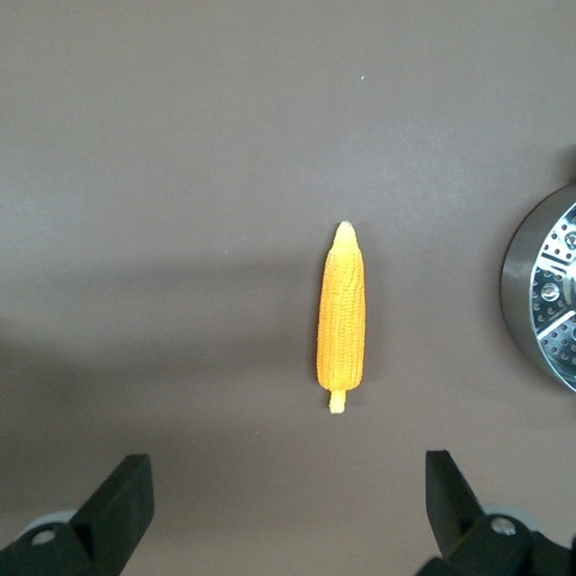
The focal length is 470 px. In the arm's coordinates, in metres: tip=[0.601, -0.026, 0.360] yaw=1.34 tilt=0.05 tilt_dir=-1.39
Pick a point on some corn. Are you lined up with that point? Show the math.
Corn: pixel (343, 293)
Where the gripper would land: (322, 303)
Gap right in the image ≈ 0.023 m
Gap up in the image ≈ 0.013 m
Image right, in the arm's axes = (cos(yaw), sin(yaw)) = (cos(1.34), sin(1.34)) = (0.229, 0.973)
Image up, in the arm's axes = (-sin(yaw), cos(yaw)) = (-0.973, 0.229)
Move = gap right × image right + gap up × image up = 0.023 × (0.229, 0.973) + 0.013 × (-0.973, 0.229) = (-0.007, 0.025) m
New position = tip + move = (0.601, -0.026) + (-0.007, 0.025) = (0.594, -0.001) m
Length of the move = √((-0.007)² + 0.025²) = 0.026 m
Lined up (within 0.02 m)? 0.026 ≥ 0.02, so no
